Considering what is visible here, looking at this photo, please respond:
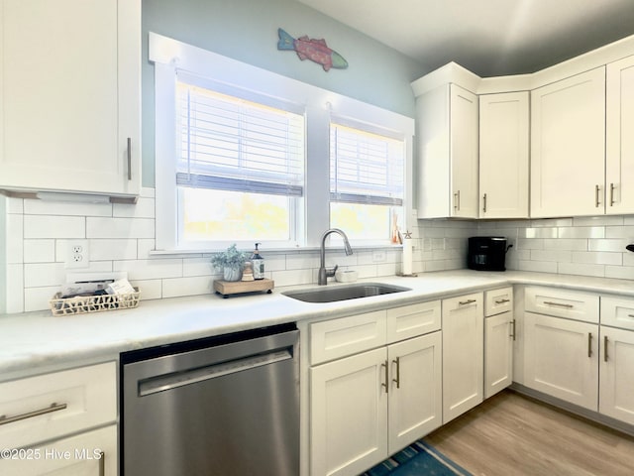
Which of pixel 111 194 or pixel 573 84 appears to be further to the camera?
pixel 573 84

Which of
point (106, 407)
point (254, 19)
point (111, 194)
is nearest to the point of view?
point (106, 407)

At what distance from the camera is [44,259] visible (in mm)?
1267

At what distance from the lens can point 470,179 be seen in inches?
96.8

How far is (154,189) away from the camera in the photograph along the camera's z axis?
1.50 meters

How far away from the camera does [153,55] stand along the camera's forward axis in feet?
4.83

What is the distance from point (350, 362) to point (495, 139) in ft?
7.30

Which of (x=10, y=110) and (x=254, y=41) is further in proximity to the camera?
(x=254, y=41)

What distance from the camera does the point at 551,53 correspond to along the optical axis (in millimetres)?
2482

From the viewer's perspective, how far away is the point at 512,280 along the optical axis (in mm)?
2244

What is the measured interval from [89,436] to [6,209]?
98 centimetres

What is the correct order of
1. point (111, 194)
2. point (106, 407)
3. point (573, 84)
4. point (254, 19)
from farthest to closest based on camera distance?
point (573, 84) > point (254, 19) > point (111, 194) > point (106, 407)

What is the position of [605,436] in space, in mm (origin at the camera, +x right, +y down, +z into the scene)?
(1763, 1212, 1817)

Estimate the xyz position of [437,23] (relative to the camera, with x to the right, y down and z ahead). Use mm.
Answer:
(872, -1553, 2156)

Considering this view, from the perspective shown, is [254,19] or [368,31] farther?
[368,31]

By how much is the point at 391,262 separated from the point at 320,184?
2.94 ft

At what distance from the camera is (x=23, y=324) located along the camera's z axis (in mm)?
1058

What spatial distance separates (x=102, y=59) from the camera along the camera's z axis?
3.64ft

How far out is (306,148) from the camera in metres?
1.97

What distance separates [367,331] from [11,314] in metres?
1.51

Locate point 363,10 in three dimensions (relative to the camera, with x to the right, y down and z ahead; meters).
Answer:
(0.31, -1.55, 2.04)

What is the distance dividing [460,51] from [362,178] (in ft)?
4.58

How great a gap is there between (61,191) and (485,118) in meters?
2.87
